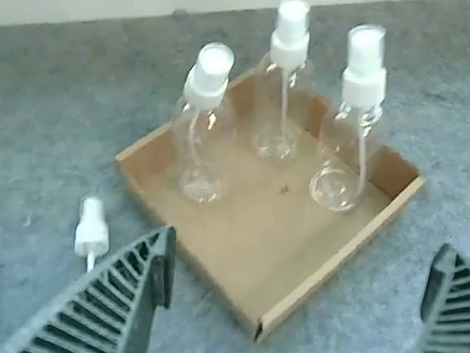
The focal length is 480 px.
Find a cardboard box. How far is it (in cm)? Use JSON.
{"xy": [264, 244], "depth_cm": 34.3}
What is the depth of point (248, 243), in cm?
34.4
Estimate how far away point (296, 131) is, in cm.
37.4
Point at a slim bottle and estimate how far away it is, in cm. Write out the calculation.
Location: (283, 73)
Endpoints: (256, 75), (312, 79)
Size in pixels = √((312 - 256)² + (79 - 75)²) = 56 px
Real size ≈ 4.0 cm
Distance = focal length · real size / size in pixels = 480 · 4.0 / 56 = 34.3 cm
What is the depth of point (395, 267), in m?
0.33
